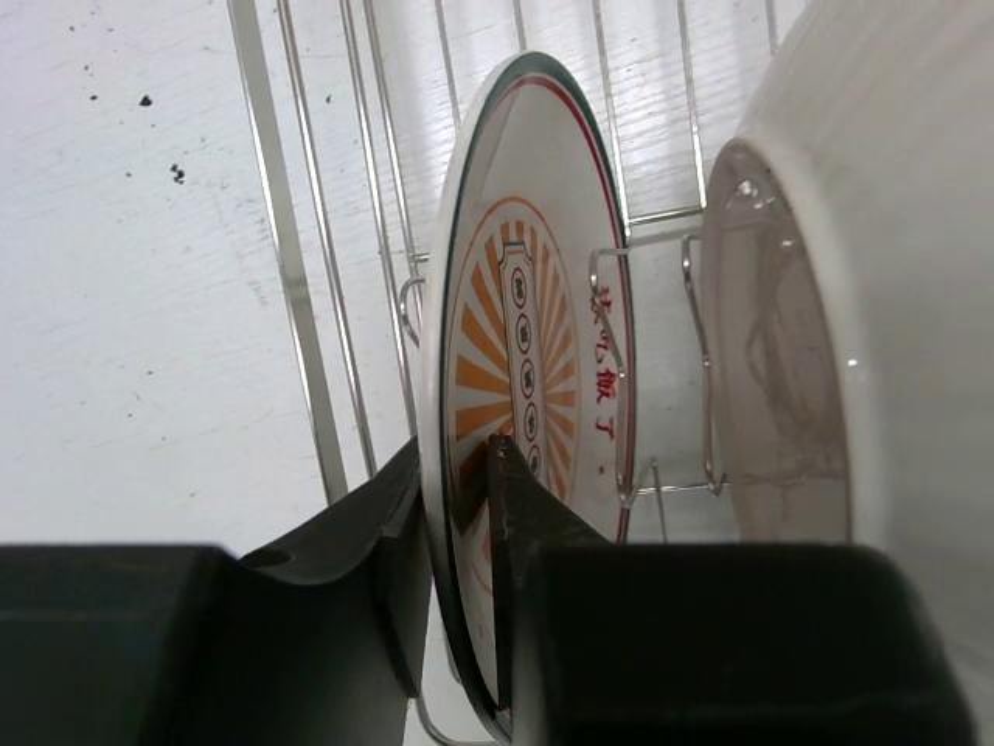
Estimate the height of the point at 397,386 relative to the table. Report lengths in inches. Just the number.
0.0
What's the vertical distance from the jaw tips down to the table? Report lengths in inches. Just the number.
5.1
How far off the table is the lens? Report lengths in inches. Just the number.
10.7
